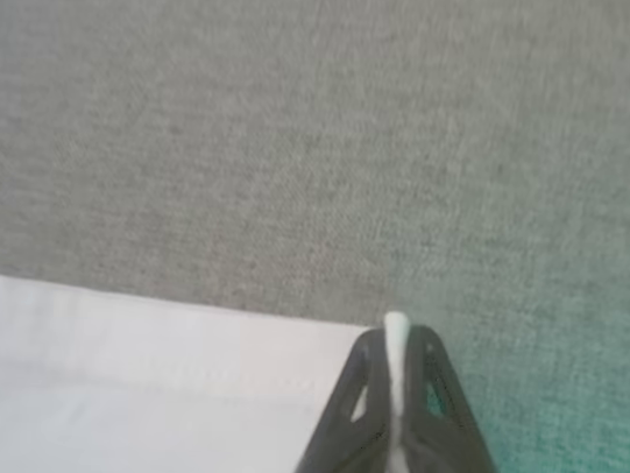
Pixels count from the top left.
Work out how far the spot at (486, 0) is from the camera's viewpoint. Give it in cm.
About 13.5 cm

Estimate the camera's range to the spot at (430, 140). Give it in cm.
About 12.3 cm

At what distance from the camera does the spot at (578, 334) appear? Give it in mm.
About 97 mm

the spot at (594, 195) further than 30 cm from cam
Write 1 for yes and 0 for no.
0

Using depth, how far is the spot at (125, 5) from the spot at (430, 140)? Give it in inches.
About 3.8 in

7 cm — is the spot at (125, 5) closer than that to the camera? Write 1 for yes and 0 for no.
0

